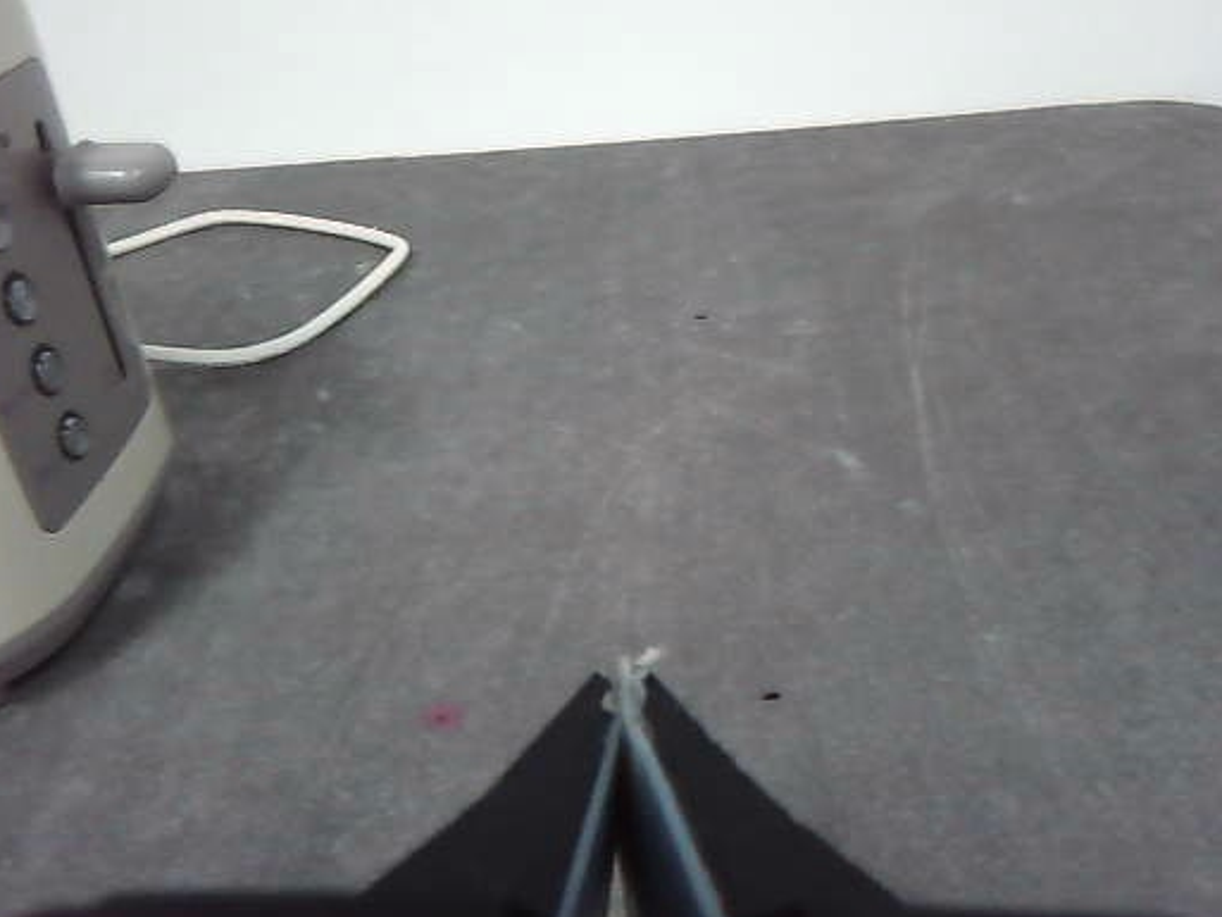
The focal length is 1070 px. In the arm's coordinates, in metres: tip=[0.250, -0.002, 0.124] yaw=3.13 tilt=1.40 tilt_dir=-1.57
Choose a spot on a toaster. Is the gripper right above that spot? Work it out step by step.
Toaster: at (15, 425)
Spot straight below the gripper: below the picture
Error right in the picture ≈ -0.164 m
Error up in the picture ≈ 0.149 m
Picture right, in the arm's axes = (cos(yaw), sin(yaw)) = (cos(3.13), sin(3.13)) = (-1.000, 0.012)
Picture up, in the arm's axes = (-sin(yaw), cos(yaw)) = (-0.012, -1.000)
Move = error right * picture right + error up * picture up = -0.164 * (-1.000, 0.012) + 0.149 * (-0.012, -1.000) = (0.162, -0.151) m
Goal = tip + move = (0.250, -0.002) + (0.162, -0.151) = (0.412, -0.153) m
Distance to move = sqrt(0.162^2 + (-0.151)^2) = 0.221 m
Lined up (within 0.02 m)? 0.221 >= 0.02, so no
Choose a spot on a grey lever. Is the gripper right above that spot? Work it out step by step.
Grey lever: at (132, 170)
Spot straight below the gripper: below the picture
Error right in the picture ≈ -0.139 m
Error up in the picture ≈ 0.201 m
Picture right, in the arm's axes = (cos(yaw), sin(yaw)) = (cos(3.13), sin(3.13)) = (-1.000, 0.012)
Picture up, in the arm's axes = (-sin(yaw), cos(yaw)) = (-0.012, -1.000)
Move = error right * picture right + error up * picture up = -0.139 * (-1.000, 0.012) + 0.201 * (-0.012, -1.000) = (0.137, -0.203) m
Goal = tip + move = (0.250, -0.002) + (0.137, -0.203) = (0.387, -0.205) m
Distance to move = sqrt(0.137^2 + (-0.203)^2) = 0.245 m
Lined up (within 0.02 m)? 0.245 >= 0.02, so no
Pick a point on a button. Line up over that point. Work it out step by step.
Button: at (75, 437)
Spot straight below the gripper: below the picture
Error right in the picture ≈ -0.163 m
Error up in the picture ≈ 0.169 m
Picture right, in the arm's axes = (cos(yaw), sin(yaw)) = (cos(3.13), sin(3.13)) = (-1.000, 0.012)
Picture up, in the arm's axes = (-sin(yaw), cos(yaw)) = (-0.012, -1.000)
Move = error right * picture right + error up * picture up = -0.163 * (-1.000, 0.012) + 0.169 * (-0.012, -1.000) = (0.161, -0.171) m
Goal = tip + move = (0.250, -0.002) + (0.161, -0.171) = (0.411, -0.173) m
Distance to move = sqrt(0.161^2 + (-0.171)^2) = 0.235 m
Lined up before moving (within 0.02 m)? 0.235 >= 0.02, so no
